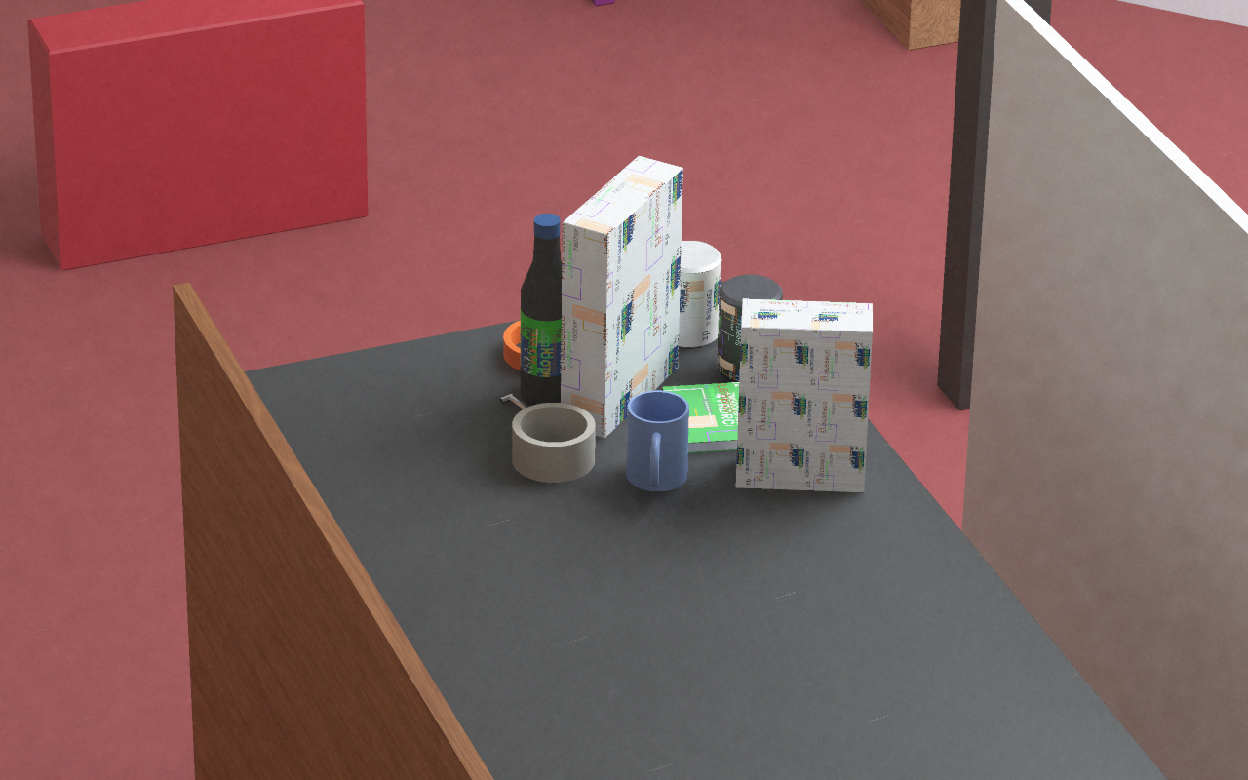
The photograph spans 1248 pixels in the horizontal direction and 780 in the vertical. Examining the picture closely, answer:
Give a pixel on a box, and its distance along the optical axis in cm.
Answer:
(621, 292), 490.2 cm

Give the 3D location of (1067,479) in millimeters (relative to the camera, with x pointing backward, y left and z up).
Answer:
(-5299, -541, -109)

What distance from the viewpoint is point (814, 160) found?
7.158 m

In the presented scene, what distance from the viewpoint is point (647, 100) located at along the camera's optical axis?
7.327 m

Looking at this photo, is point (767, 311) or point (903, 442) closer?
point (767, 311)

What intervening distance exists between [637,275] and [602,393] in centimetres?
14.0

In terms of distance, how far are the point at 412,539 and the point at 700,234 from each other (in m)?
2.223

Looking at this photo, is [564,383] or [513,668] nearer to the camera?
[513,668]

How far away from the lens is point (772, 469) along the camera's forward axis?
4.869 m

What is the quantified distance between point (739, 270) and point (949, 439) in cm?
57.5

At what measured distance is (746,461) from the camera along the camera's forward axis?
486.5 centimetres

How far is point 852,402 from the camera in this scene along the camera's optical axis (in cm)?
481.7

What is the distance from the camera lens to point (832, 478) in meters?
4.871

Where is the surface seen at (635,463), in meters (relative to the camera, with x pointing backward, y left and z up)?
(-4.869, -0.013, -0.083)

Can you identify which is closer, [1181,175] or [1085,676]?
[1181,175]

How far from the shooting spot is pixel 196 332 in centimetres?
493.3

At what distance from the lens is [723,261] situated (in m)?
6.868

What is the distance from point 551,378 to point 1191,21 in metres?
2.888
